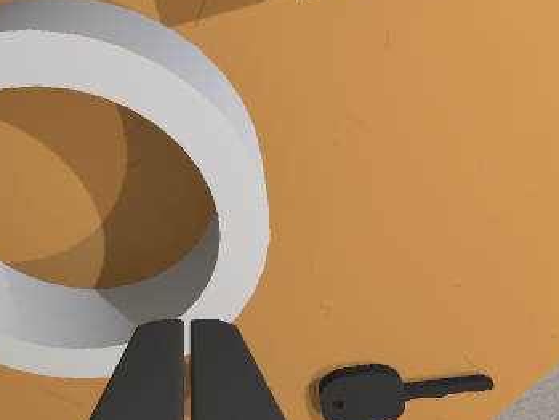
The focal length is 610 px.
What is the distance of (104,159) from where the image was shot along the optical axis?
15.5 centimetres

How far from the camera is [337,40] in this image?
0.470ft

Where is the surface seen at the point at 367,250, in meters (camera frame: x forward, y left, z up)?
(0.180, -0.025, -0.011)

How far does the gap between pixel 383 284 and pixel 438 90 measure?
0.203 ft

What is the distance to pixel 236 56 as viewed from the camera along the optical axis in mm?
143

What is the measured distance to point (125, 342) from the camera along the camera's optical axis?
0.160 meters

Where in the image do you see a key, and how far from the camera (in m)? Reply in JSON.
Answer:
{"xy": [382, 395], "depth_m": 0.210}

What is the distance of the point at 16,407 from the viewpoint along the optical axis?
20.7 centimetres

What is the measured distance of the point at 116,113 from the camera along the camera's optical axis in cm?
14.8

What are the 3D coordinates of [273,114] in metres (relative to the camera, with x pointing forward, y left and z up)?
(0.152, 0.002, 0.024)

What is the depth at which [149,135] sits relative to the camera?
0.499 ft

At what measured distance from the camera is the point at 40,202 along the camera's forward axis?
0.526 feet
